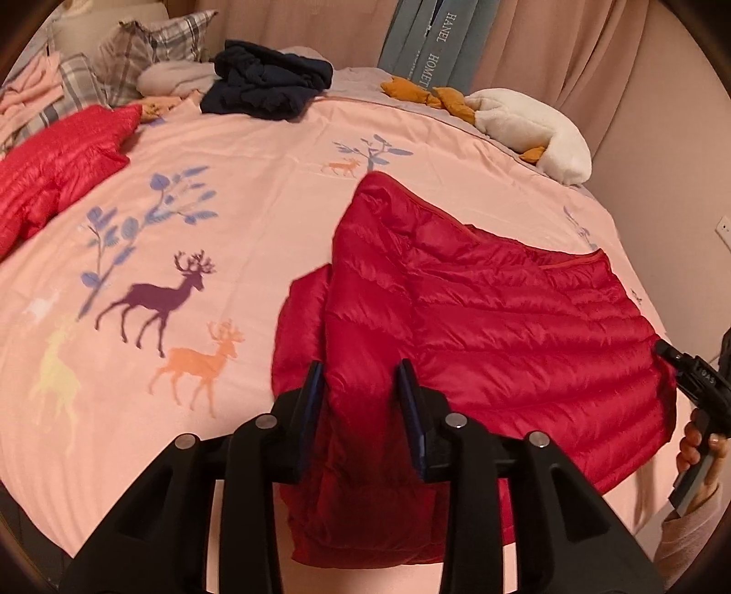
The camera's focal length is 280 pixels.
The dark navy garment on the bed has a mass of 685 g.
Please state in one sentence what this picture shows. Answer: The picture shows two black gripper jaws at a red quilted, puffy garment lying on a pink bed with a deer and leaf print.
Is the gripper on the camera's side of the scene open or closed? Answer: The gripper is open.
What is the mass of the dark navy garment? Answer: 685 g
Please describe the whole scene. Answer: A red quilted garment lies folded on a pink bedspread printed with deer and leafy branches, with black gripper jaws in the foreground and a hand holding another black device at the right edge. Another red quilted item, plaid fabric and a dark navy garment lie toward the left and back of the bed. A white and orange plush item and a grey-blue object with lettering are at the far side, in front of pinkish-brown curtains.
Who is nearer to the camera, the pink deer-print bedspread at (182, 228) or the dark navy garment at (265, 82)? Answer: pink deer-print bedspread
